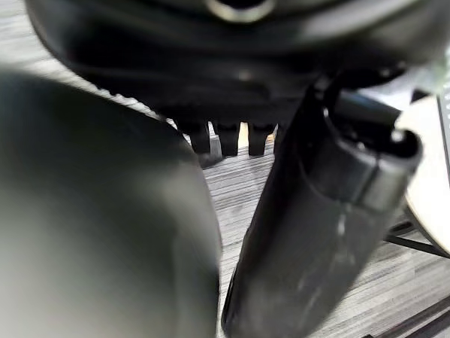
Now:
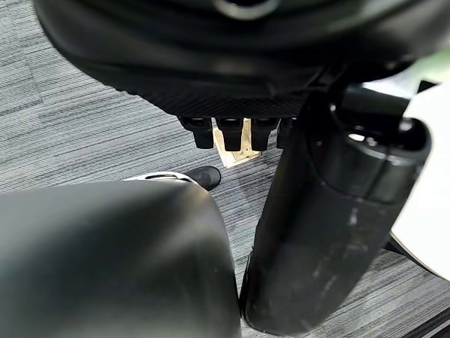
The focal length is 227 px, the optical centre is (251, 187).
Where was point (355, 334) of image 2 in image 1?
[348, 323]
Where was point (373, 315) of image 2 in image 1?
[366, 305]
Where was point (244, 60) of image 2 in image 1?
on the gripper
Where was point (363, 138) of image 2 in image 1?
moved
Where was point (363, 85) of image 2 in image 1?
moved
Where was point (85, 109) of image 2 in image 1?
hidden
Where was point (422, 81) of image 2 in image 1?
on the gripper
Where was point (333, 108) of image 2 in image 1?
on the gripper
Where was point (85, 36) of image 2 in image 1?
on the gripper
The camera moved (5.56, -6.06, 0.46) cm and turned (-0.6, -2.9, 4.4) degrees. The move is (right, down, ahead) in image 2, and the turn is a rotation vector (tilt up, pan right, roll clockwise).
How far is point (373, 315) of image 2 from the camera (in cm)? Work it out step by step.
Match in image 1: (366, 305)
Lens distortion: small
Corrected for the turn = (366, 305) rotated by (0.6, 2.9, -4.4) degrees = (389, 296)
Shift in y = 296 − 315 = -19 px
Pixels from centre = 296 − 187 = 109 px
Depth = (focal length × move down − pixels from centre × move ahead) / shift = (227 × (-6.06) − 109 × 0.46) / (-19) = (-1375.62 − 50.14) / (-19) = -1425.76 / (-19) = 75.0 cm
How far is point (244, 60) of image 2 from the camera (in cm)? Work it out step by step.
Match in image 1: it moves with the camera, so can't triangulate
Depth ≈ 4.9 cm
